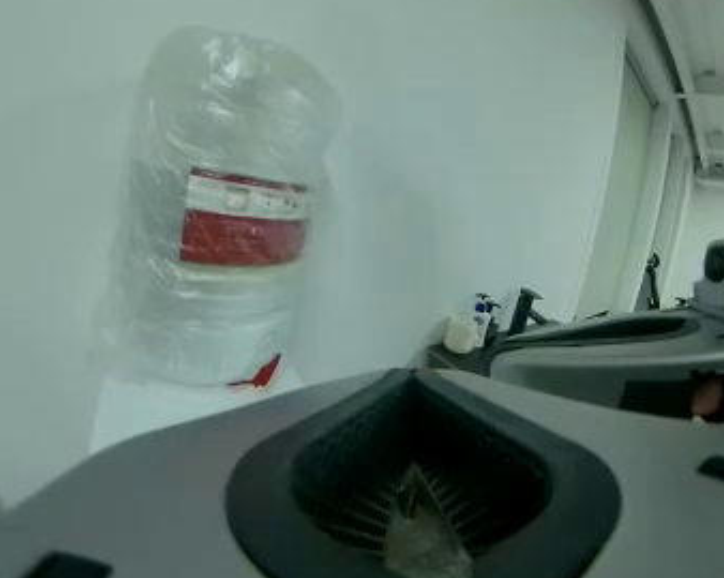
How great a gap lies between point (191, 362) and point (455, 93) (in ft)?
2.59

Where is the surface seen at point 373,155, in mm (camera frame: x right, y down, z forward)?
(21, -285, 650)

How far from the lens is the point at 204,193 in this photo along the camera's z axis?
1.015ft

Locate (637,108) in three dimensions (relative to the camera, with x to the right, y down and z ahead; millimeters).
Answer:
(2157, -1348, 1721)

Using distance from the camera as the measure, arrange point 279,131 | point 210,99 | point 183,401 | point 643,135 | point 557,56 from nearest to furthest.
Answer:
1. point 210,99
2. point 279,131
3. point 183,401
4. point 557,56
5. point 643,135

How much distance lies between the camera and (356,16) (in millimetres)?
510

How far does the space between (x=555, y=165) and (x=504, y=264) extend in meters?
0.45

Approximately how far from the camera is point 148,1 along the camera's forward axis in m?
0.35

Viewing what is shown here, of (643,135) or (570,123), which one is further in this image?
(643,135)

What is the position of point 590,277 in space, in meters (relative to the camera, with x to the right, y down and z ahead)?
(1.538, -0.025, 1.886)

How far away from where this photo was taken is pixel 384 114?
62.5 cm

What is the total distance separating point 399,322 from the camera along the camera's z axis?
85.1 centimetres

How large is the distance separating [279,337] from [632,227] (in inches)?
124.48

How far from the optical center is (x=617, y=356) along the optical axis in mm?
88

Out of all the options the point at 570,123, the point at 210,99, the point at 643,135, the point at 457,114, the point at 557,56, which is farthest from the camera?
the point at 643,135

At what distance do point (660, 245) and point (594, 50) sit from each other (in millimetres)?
3029

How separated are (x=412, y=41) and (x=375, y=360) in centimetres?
78.9

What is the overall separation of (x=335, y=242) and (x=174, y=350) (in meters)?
0.40

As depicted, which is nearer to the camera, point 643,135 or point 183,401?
point 183,401

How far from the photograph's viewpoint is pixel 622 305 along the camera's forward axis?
2.44 meters

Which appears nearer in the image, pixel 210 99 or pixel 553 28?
pixel 210 99

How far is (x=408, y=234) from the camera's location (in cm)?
76.8

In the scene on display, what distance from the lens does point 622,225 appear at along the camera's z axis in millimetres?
2051
